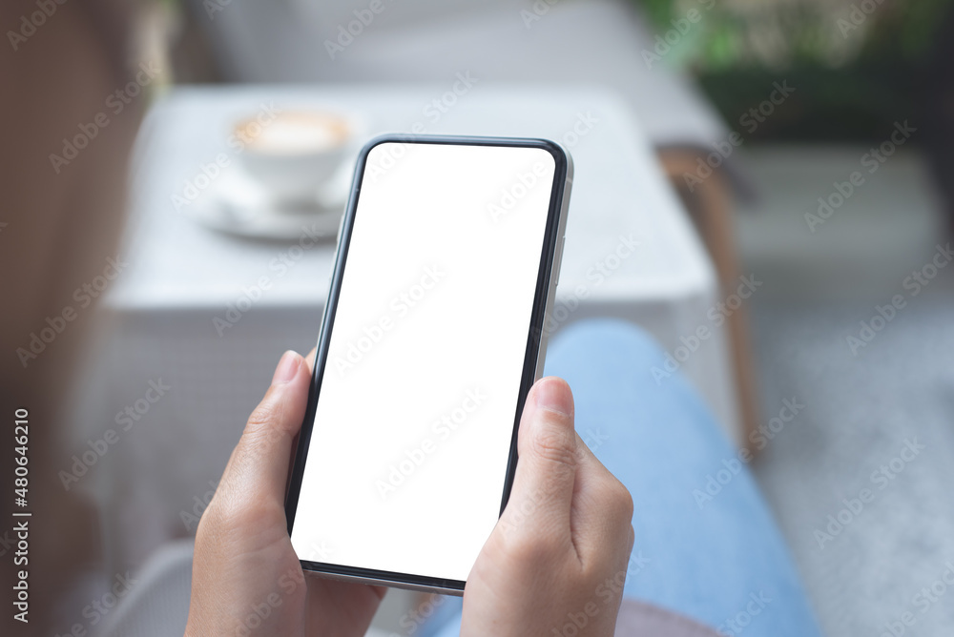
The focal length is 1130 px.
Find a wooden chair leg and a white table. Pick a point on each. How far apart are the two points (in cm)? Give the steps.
Wooden chair leg: pixel (725, 263), depth ≈ 138.3 cm
White table: pixel (297, 297), depth ≈ 85.0 cm
Gap across the image ≈ 44.3 cm
Depth gap = 138.3 − 85.0 = 53.3 cm
Distance = √(gap across the image² + depth gap²) = √(44.3² + 53.3²) = 69.3 cm
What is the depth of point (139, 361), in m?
0.853
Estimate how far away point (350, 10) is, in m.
1.822
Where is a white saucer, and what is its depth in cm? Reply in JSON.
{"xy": [266, 211], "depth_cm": 95.4}
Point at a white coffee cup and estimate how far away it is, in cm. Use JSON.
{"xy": [295, 152], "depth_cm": 93.1}
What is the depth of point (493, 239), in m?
0.577
